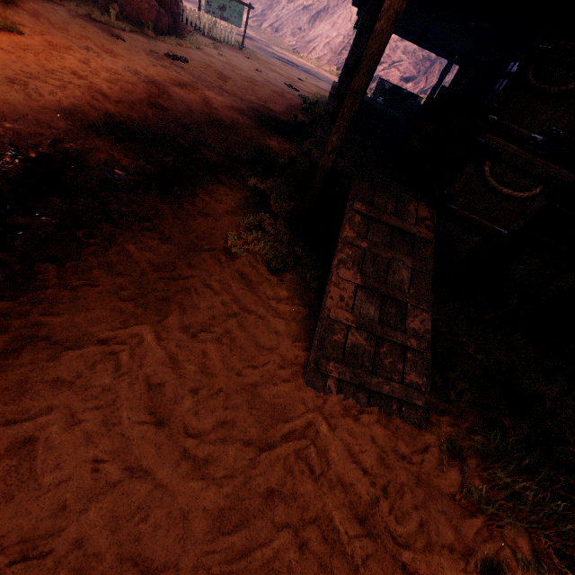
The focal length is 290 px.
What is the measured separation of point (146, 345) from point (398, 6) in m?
3.26

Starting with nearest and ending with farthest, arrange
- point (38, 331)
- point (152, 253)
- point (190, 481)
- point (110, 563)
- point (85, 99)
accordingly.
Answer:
point (110, 563), point (190, 481), point (38, 331), point (152, 253), point (85, 99)

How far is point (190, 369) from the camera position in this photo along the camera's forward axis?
2008mm

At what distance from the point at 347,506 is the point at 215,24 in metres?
24.1

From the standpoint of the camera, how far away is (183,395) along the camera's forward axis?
187 cm

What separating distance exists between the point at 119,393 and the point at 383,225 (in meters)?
2.83

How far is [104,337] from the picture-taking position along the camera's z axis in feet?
6.50

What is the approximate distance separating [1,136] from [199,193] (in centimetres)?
220

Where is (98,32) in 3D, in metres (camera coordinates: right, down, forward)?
(-5.70, -7.68, 8.66)

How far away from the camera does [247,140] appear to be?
19.9 feet

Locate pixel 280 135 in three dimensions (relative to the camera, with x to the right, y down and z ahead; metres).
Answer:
(-0.17, -3.85, 7.27)

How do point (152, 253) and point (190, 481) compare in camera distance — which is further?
point (152, 253)

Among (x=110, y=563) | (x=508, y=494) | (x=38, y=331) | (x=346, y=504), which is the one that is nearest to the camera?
(x=110, y=563)

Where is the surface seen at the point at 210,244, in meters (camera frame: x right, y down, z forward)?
(-0.84, -0.46, 3.13)

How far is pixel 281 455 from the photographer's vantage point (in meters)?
1.80

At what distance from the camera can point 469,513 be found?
197 cm

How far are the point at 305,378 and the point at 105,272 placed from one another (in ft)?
6.10

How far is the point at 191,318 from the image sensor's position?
2.34 meters

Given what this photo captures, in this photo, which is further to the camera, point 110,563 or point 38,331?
point 38,331

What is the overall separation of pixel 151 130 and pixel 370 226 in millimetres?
4067

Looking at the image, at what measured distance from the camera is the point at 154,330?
2.15m

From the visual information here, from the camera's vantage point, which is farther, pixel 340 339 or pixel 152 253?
pixel 152 253

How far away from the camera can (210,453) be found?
5.55 feet
